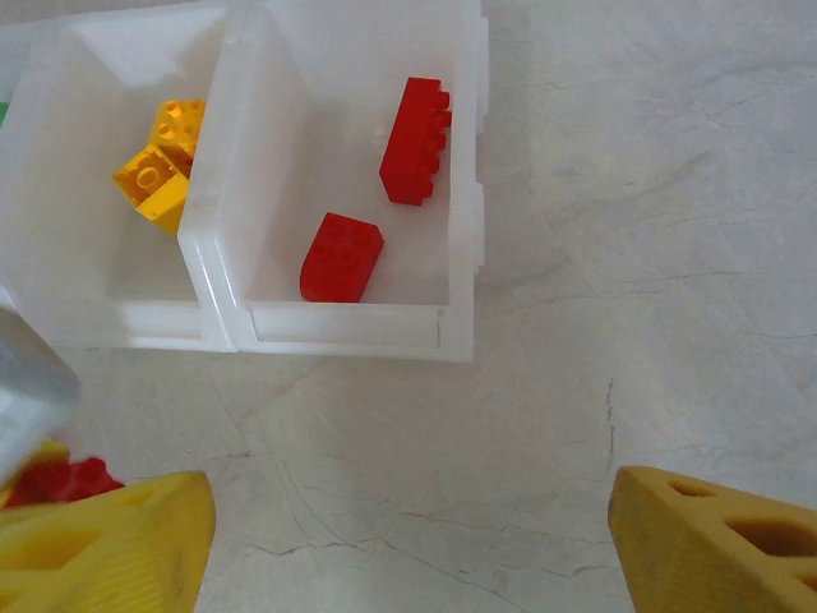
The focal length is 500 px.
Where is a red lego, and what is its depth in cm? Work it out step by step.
Location: (410, 165)
Opposite edges: (400, 202), (434, 79)
Size in the image = sqrt((434 - 400)^2 + (202 - 79)^2) = 128 px
True size ≈ 7.0 cm
Depth = focal length * true size / size in the image = 500 * 7.0 / 128 = 27.3 cm
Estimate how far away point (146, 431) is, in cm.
28.2
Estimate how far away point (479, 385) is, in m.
0.255
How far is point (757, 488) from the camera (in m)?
0.219
